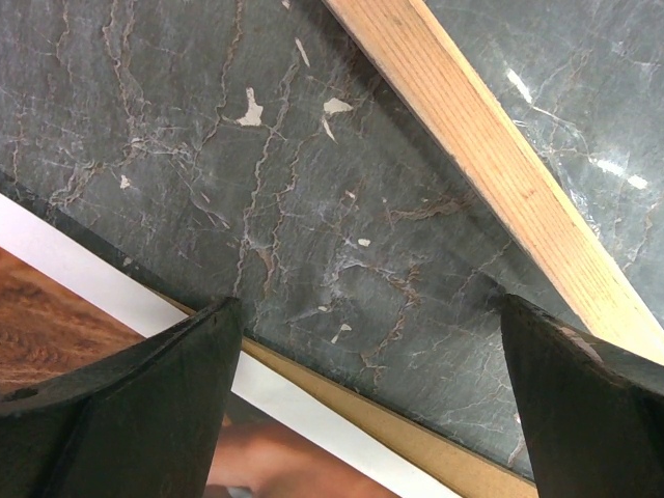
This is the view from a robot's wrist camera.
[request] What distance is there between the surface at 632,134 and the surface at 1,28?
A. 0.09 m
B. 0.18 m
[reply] B
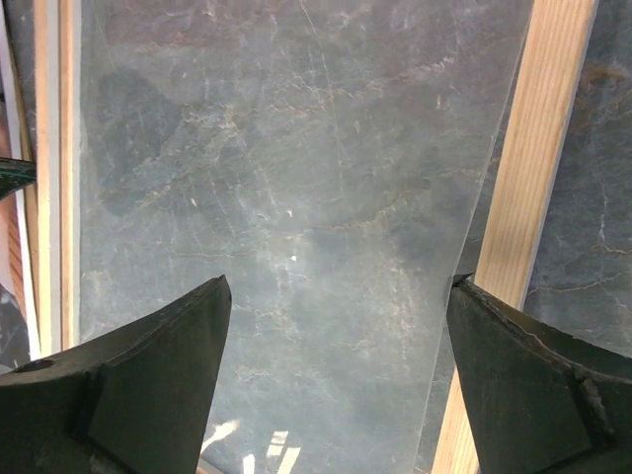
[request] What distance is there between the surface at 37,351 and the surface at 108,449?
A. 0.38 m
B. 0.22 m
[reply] A
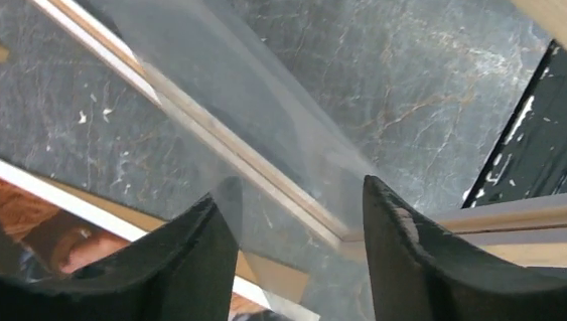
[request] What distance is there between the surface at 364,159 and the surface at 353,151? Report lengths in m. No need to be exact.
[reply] 0.01 m
